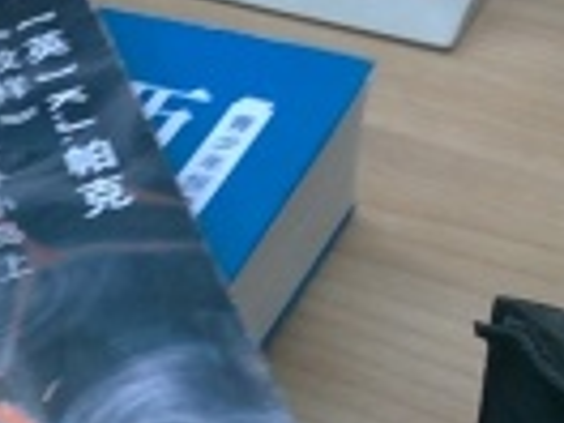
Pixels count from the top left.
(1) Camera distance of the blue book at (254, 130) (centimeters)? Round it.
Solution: The camera is 17 centimeters from the blue book at (254, 130).
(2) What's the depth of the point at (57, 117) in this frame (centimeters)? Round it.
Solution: Its depth is about 15 centimeters.
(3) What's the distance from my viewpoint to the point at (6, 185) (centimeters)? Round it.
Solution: Roughly 14 centimeters.
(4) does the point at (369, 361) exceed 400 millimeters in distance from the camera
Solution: nope
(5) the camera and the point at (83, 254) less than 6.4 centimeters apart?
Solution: nope
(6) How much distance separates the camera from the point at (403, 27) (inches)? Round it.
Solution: Roughly 10 inches.
